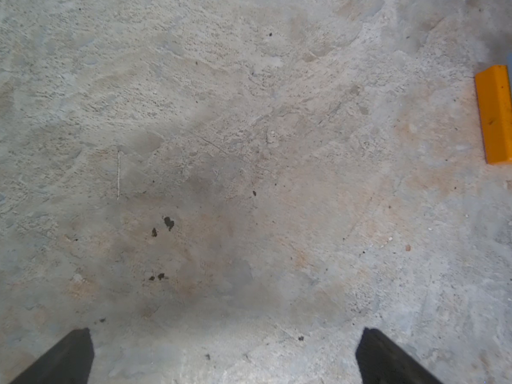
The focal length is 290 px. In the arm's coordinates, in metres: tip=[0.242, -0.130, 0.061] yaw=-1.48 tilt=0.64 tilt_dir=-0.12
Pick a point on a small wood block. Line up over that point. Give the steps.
Small wood block: pixel (493, 79)
Going straight down, the gripper lands at: (205, 302)
Gap right in the image ≈ 0.182 m
Gap up in the image ≈ 0.122 m
Image right, in the arm's axes = (cos(yaw), sin(yaw)) = (cos(-1.48), sin(-1.48)) = (0.091, -0.996)
Image up, in the arm's axes = (-sin(yaw), cos(yaw)) = (0.996, 0.091)
Move = gap right * image right + gap up * image up = 0.182 * (0.091, -0.996) + 0.122 * (0.996, 0.091) = (0.138, -0.170) m
New position = tip + move = (0.242, -0.130) + (0.138, -0.170) = (0.380, -0.300) m
Length of the move = sqrt(0.138^2 + (-0.170)^2) = 0.219 m
Already lined up (within 0.02 m)? 0.219 >= 0.02, so no
